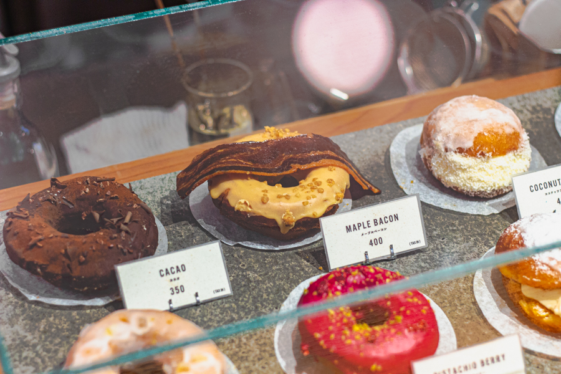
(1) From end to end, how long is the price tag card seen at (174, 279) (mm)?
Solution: around 64 millimetres
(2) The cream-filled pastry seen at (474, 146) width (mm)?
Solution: around 81 millimetres
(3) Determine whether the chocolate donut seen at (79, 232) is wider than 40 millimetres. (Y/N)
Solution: Y
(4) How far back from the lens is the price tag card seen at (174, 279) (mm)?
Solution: around 449 millimetres
